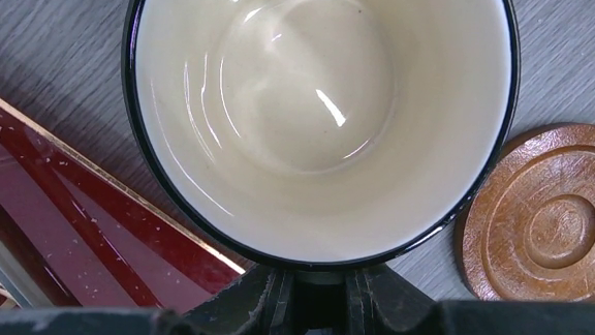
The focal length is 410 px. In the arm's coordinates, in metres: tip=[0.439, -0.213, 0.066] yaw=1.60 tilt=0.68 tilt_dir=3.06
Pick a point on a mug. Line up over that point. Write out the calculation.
Mug: pixel (322, 88)
Going straight down, the gripper lands at: (322, 241)
Offset right in the picture ~ 0.000 m
Offset up in the picture ~ 0.054 m
Picture right, in the arm's axes = (cos(yaw), sin(yaw)) = (cos(1.60), sin(1.60)) = (-0.029, 1.000)
Picture up, in the arm's axes = (-sin(yaw), cos(yaw)) = (-1.000, -0.029)
Move = offset right * picture right + offset up * picture up = 0.000 * (-0.029, 1.000) + 0.054 * (-1.000, -0.029) = (-0.054, -0.002) m
New position = tip + move = (0.439, -0.213) + (-0.054, -0.002) = (0.385, -0.215) m
Distance to move = sqrt((-0.054)**2 + (-0.002)**2) = 0.054 m
Lined up already (within 0.02 m)? 0.054 >= 0.02, so no
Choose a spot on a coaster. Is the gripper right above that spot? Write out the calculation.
Coaster: pixel (561, 225)
Going straight down, the gripper lands at: (322, 241)
Offset right in the picture ~ 0.126 m
Offset up in the picture ~ -0.011 m (measured parallel to the ground, though from here the point appears above the landing spot)
Picture right, in the arm's axes = (cos(yaw), sin(yaw)) = (cos(1.60), sin(1.60)) = (-0.029, 1.000)
Picture up, in the arm's axes = (-sin(yaw), cos(yaw)) = (-1.000, -0.029)
Move = offset right * picture right + offset up * picture up = 0.126 * (-0.029, 1.000) + (-0.011) * (-1.000, -0.029) = (0.007, 0.126) m
New position = tip + move = (0.439, -0.213) + (0.007, 0.126) = (0.446, -0.087) m
Distance to move = sqrt(0.007**2 + 0.126**2) = 0.126 m
Lined up (within 0.02 m)? 0.126 >= 0.02, so no
